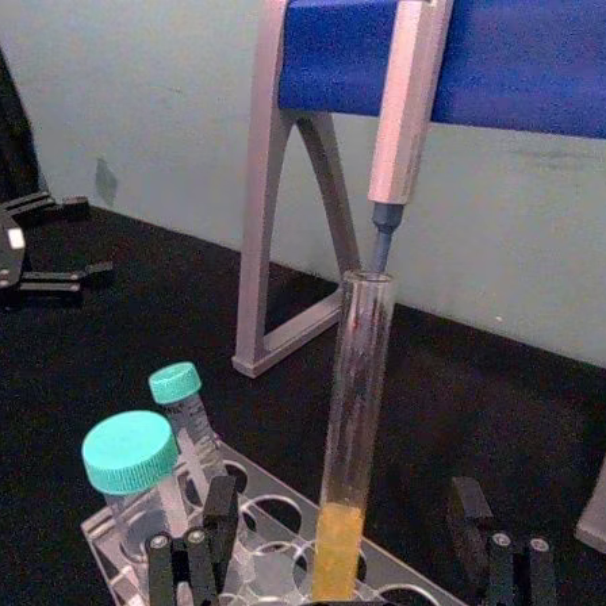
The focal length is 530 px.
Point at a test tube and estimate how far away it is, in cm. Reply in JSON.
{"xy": [367, 291], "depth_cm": 17.4}
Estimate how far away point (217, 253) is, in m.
0.66
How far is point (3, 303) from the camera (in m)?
0.34
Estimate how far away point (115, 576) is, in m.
0.22
